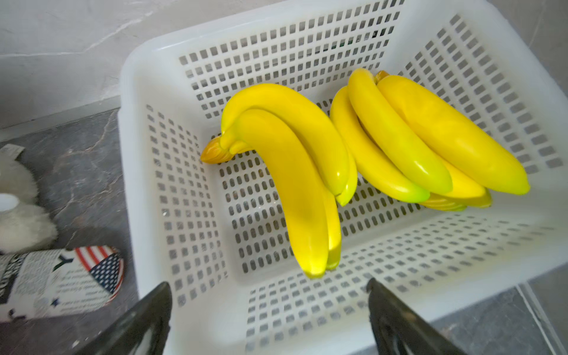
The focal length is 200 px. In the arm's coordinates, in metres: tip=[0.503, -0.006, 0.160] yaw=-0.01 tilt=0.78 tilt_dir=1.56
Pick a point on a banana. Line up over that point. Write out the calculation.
Banana: at (375, 166)
Spot straight below the gripper: (275, 265)
Offset right in the picture ≈ 0.097 m
Offset up in the picture ≈ 0.088 m
Picture right, in the arm's axes = (cos(yaw), sin(yaw)) = (cos(-0.01), sin(-0.01)) = (1.000, -0.010)
Picture up, in the arm's axes = (-sin(yaw), cos(yaw)) = (0.010, 1.000)
Move = offset right × picture right + offset up × picture up = 0.097 × (1.000, -0.010) + 0.088 × (0.010, 1.000) = (0.098, 0.087) m
Target = tip + move = (0.503, -0.006) + (0.098, 0.087) = (0.601, 0.081) m
Distance to move = √(0.098² + 0.087²) = 0.131 m
Already lined up (within 0.02 m)? 0.131 ≥ 0.02, so no
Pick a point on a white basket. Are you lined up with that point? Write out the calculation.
White basket: at (208, 227)
Spot straight below the gripper: (275, 265)
Offset right in the picture ≈ -0.069 m
Offset up in the picture ≈ 0.036 m
Picture right, in the arm's axes = (cos(yaw), sin(yaw)) = (cos(-0.01), sin(-0.01)) = (1.000, -0.010)
Picture up, in the arm's axes = (-sin(yaw), cos(yaw)) = (0.010, 1.000)
Move = offset right × picture right + offset up × picture up = -0.069 × (1.000, -0.010) + 0.036 × (0.010, 1.000) = (-0.069, 0.037) m
Target = tip + move = (0.503, -0.006) + (-0.069, 0.037) = (0.434, 0.031) m
Distance to move = √((-0.069)² + 0.037²) = 0.078 m
Lined up (within 0.02 m)? 0.078 ≥ 0.02, so no
